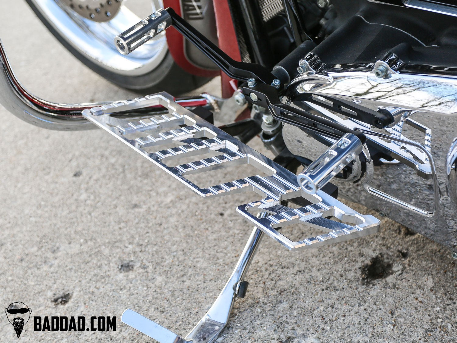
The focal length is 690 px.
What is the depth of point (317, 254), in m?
1.019
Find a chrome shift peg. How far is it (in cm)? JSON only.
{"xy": [329, 163], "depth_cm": 77.1}
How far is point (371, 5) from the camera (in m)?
0.863
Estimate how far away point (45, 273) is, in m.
1.040
